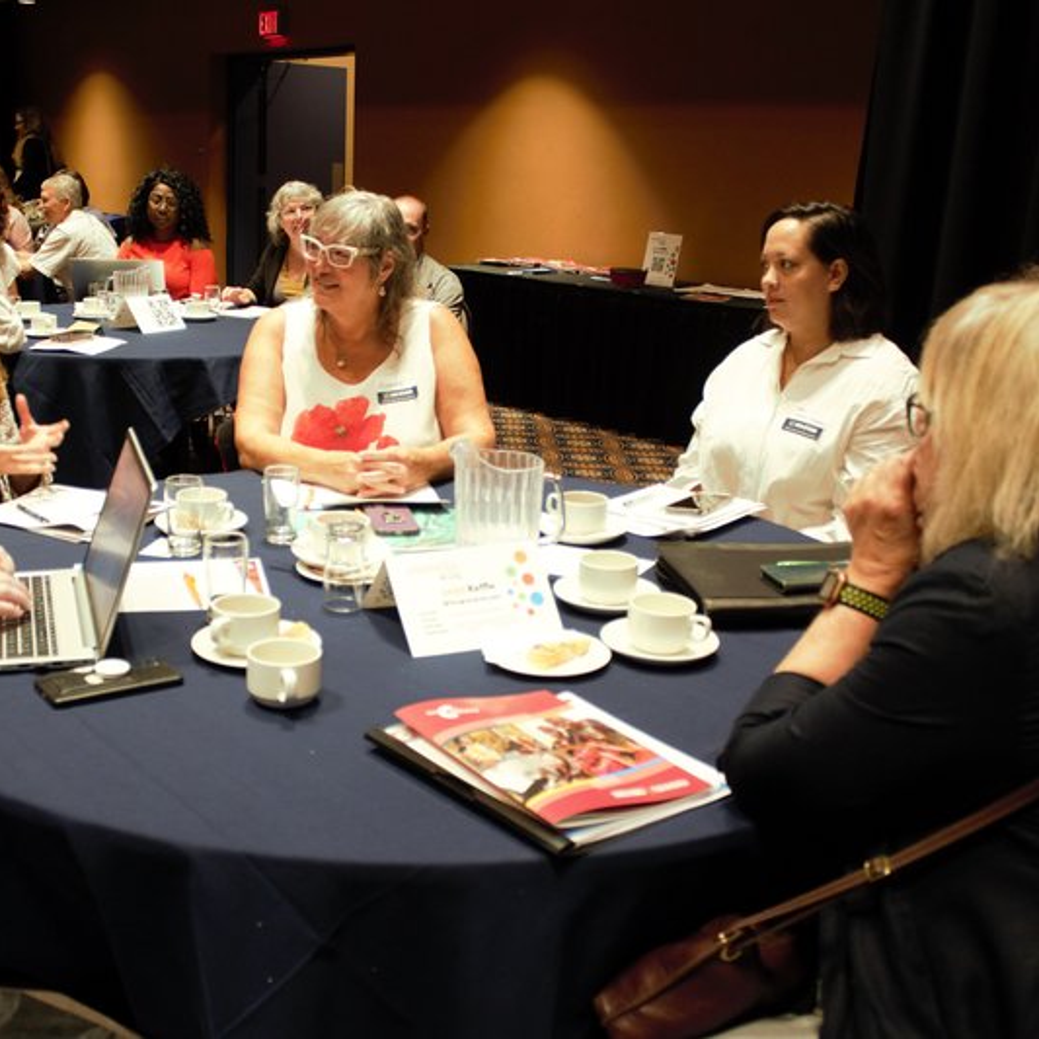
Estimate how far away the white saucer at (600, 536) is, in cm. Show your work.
Edge pixels: (557, 540), (627, 529)
Physical size ≈ 13.7 cm
Size in pixels = sqrt((627 - 557)^2 + (540 - 529)^2) = 71 px
Focal length ≈ 1190 px
Depth = focal length * physical size / size in pixels = 1190 * 13.7 / 71 = 229.6 cm
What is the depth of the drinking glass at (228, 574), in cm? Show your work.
Edge pixels: (209, 534), (212, 608)
Physical size ≈ 12.4 cm
Size in pixels = sqrt((212 - 209)^2 + (608 - 534)^2) = 74 px
Depth = focal length * physical size / size in pixels = 1190 * 12.4 / 74 = 199.4 cm
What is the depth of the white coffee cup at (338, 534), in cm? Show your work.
Edge pixels: (296, 537), (372, 532)
Physical size ≈ 13.6 cm
Size in pixels = sqrt((372 - 296)^2 + (537 - 532)^2) = 76 px
Depth = focal length * physical size / size in pixels = 1190 * 13.6 / 76 = 212.9 cm
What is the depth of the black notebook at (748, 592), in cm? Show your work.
Edge pixels: (656, 559), (846, 561)
Physical size ≈ 31.6 cm
Size in pixels = sqrt((846 - 656)^2 + (561 - 559)^2) = 190 px
Depth = focal length * physical size / size in pixels = 1190 * 31.6 / 190 = 197.9 cm
